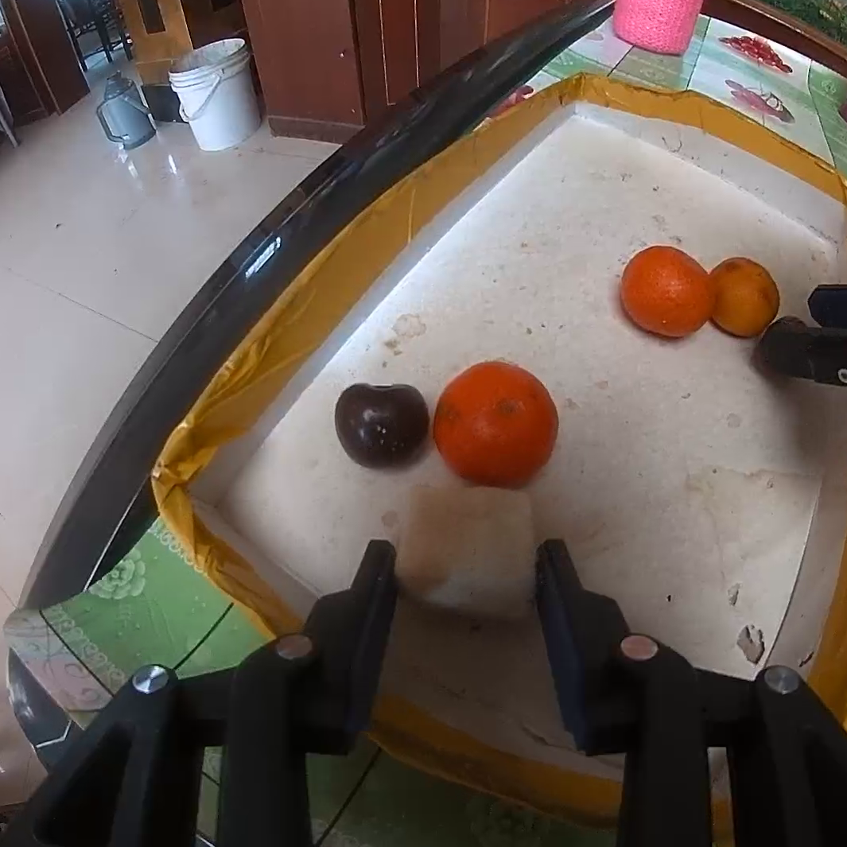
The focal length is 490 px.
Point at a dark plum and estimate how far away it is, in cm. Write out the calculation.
Position in the image: (382, 425)
Endpoints: (335, 426), (429, 426)
Size in the image = 429 - 335 = 94 px
Actual size ≈ 2.8 cm
Distance = focal length * actual size / size in the image = 490 * 2.8 / 94 = 14.6 cm
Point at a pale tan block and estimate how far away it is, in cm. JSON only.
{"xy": [468, 553], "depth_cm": 10.6}
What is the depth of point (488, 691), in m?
0.119
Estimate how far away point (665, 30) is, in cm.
29.5
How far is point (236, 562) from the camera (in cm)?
11.0
